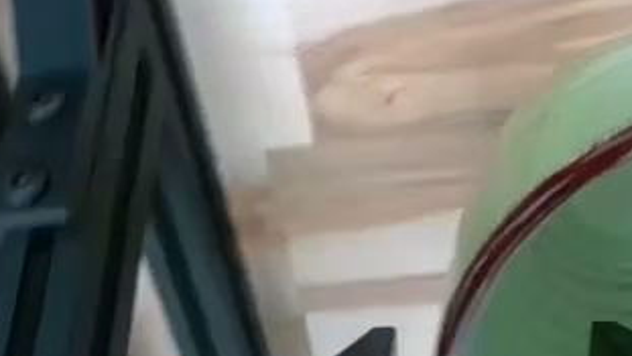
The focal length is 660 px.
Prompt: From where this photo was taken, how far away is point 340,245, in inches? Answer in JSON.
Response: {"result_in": 8.4}

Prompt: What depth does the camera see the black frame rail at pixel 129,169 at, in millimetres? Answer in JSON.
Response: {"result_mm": 164}

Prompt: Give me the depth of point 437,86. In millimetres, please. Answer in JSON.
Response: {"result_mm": 185}

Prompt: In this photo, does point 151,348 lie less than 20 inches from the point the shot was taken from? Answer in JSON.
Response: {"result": true}

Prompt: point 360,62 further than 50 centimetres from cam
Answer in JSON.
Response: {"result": false}

